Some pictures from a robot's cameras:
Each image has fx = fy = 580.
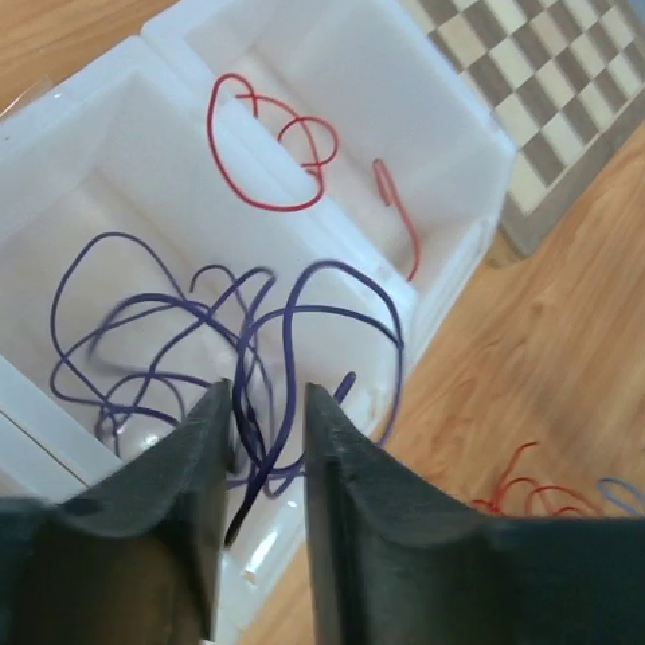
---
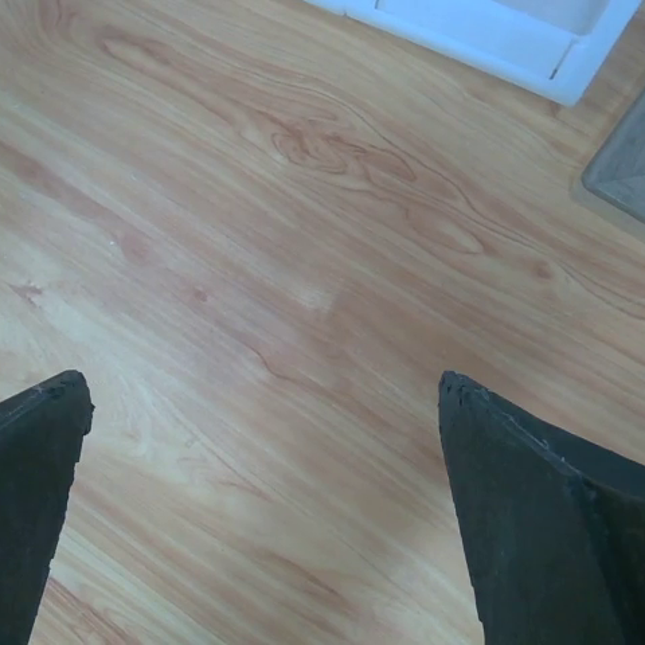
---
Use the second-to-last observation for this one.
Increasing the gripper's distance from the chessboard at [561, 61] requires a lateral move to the left.
